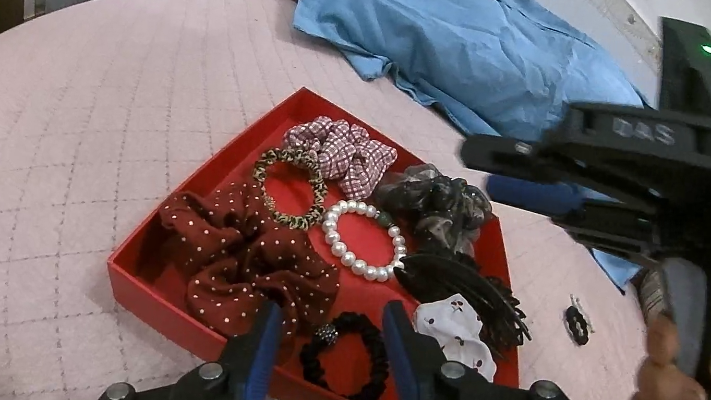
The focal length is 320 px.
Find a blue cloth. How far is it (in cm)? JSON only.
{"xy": [458, 37], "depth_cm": 46.3}
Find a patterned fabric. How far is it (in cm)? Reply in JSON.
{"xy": [354, 159], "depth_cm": 24.6}
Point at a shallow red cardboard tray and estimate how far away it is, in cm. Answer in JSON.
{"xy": [133, 289], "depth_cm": 10.9}
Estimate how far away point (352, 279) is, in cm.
20.4
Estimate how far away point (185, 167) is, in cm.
19.9
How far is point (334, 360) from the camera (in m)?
0.160
